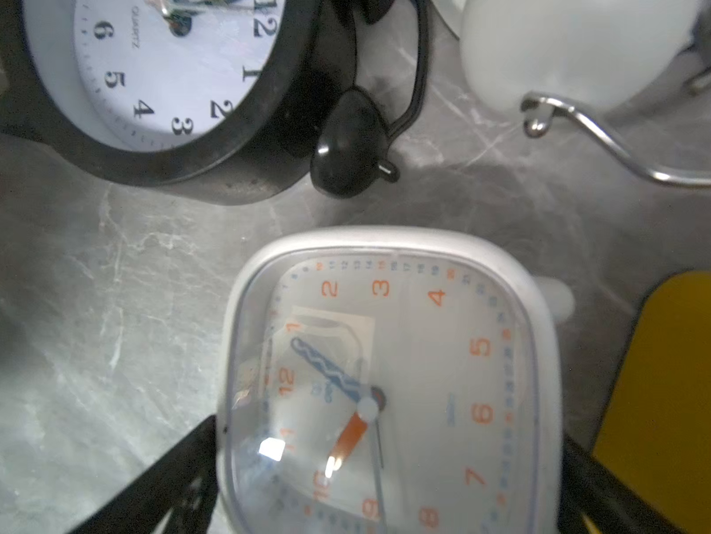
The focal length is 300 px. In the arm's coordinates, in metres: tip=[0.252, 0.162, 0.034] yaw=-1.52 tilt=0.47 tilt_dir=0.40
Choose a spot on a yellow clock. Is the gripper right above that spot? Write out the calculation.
Yellow clock: at (689, 393)
Spot straight below the gripper: (379, 393)
Gap right in the picture ~ 0.089 m
Gap up in the picture ~ 0.017 m
Picture right, in the arm's axes = (cos(yaw), sin(yaw)) = (cos(-1.52), sin(-1.52)) = (0.051, -0.999)
Picture up, in the arm's axes = (-sin(yaw), cos(yaw)) = (0.999, 0.051)
Move = gap right * picture right + gap up * picture up = 0.089 * (0.051, -0.999) + 0.017 * (0.999, 0.051) = (0.022, -0.088) m
Target = tip + move = (0.252, 0.162) + (0.022, -0.088) = (0.274, 0.074) m
Length of the move = sqrt(0.022**2 + (-0.088)**2) = 0.091 m
Lined up (within 0.02 m)? 0.091 >= 0.02, so no
